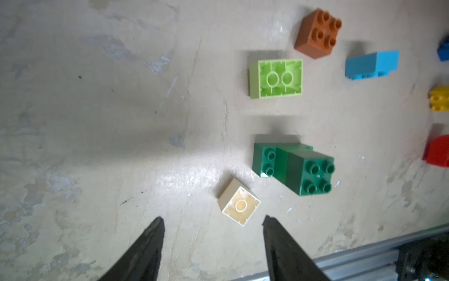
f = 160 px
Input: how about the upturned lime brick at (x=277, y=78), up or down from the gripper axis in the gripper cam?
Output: Up.
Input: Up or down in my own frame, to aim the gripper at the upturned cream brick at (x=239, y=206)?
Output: Down.
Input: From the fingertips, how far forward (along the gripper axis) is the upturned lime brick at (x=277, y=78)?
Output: 9.0 centimetres.
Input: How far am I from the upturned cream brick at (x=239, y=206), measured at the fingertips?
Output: 8.7 centimetres.
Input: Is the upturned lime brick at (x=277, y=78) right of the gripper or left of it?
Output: Right.
